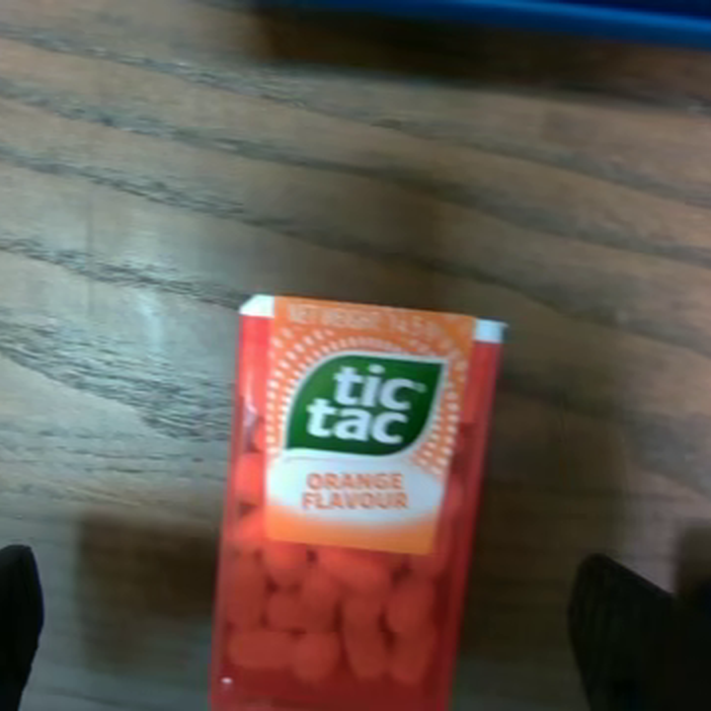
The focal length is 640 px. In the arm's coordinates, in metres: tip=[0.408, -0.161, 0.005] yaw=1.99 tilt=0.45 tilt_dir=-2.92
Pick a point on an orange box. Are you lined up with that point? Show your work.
Orange box: at (350, 518)
Going straight down, the gripper lands at: (293, 594)
Gap right in the picture ≈ 0.009 m
Gap up in the picture ≈ 0.012 m
Picture right, in the arm's axes = (cos(yaw), sin(yaw)) = (cos(1.99), sin(1.99)) = (-0.407, 0.913)
Picture up, in the arm's axes = (-sin(yaw), cos(yaw)) = (-0.913, -0.407)
Move = gap right * picture right + gap up * picture up = 0.009 * (-0.407, 0.913) + 0.012 * (-0.913, -0.407) = (-0.015, 0.003) m
Goal = tip + move = (0.408, -0.161) + (-0.015, 0.003) = (0.393, -0.158) m
Distance to move = sqrt((-0.015)^2 + 0.003^2) = 0.015 m
Lined up (within 0.02 m)? 0.015 < 0.02, so yes
